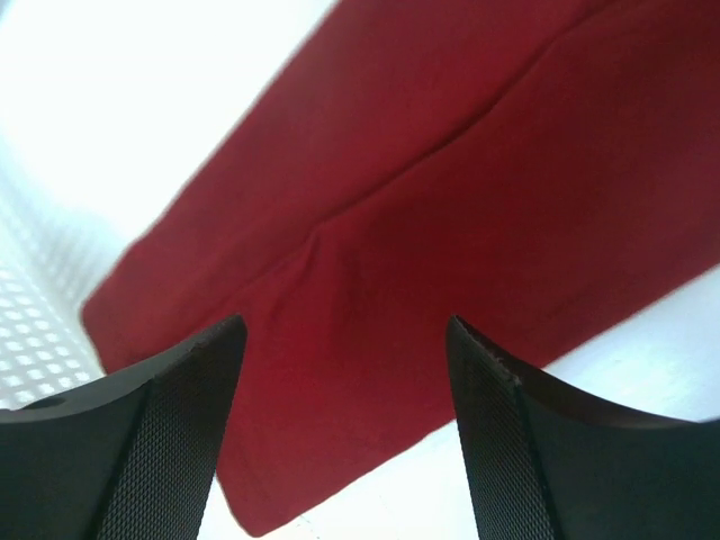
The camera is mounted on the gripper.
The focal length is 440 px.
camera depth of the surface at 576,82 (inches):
7
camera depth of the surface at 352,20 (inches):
8
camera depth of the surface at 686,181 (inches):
7
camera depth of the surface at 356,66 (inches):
8
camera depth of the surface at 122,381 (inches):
4
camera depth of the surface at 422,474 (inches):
9
